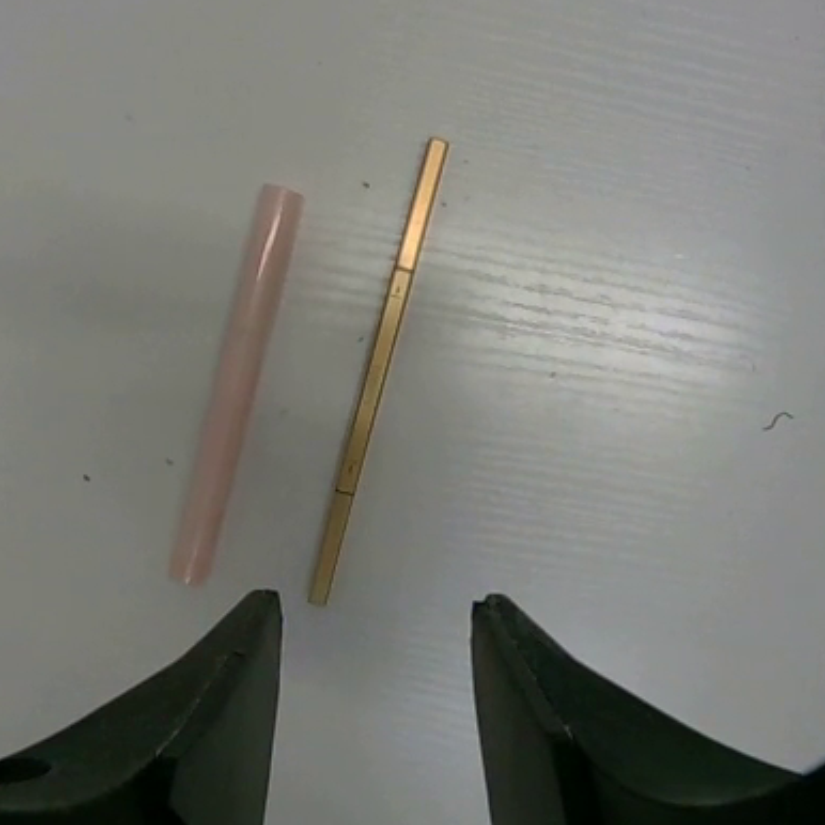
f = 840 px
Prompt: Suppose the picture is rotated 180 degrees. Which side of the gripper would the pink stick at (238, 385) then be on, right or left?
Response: right

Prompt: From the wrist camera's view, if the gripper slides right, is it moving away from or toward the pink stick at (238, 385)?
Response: away from

